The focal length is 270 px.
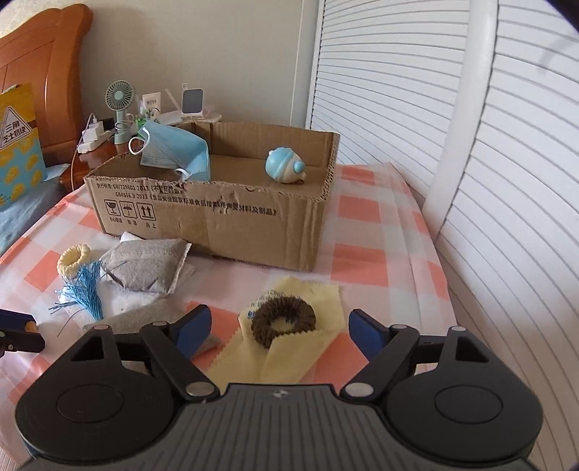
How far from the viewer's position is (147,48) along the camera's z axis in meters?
0.696

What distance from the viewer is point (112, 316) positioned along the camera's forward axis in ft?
0.551

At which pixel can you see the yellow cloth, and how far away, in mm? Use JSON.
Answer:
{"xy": [286, 348], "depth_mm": 168}

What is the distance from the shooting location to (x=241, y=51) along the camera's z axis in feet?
2.620

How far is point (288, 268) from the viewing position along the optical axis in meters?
0.248

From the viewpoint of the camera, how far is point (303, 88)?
3.006 ft

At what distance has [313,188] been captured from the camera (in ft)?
1.167

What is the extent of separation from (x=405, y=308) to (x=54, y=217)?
1.539ft

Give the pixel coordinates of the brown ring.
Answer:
[283,321]

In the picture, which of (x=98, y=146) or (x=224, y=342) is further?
(x=98, y=146)

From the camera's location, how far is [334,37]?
65.4cm

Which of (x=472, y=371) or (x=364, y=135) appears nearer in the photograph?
(x=472, y=371)

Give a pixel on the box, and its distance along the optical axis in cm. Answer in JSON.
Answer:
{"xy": [217, 213], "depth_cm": 22.3}

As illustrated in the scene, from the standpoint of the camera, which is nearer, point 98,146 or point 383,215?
point 383,215

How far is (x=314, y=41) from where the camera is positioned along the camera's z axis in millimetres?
790

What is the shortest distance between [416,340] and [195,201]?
197mm

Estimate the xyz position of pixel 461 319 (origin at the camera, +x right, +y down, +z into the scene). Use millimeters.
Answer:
(257, 100, 312)

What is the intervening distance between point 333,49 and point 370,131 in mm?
369

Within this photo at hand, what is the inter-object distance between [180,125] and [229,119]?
2.148 feet

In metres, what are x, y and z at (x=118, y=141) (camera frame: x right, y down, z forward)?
(-0.528, -0.349, 0.713)
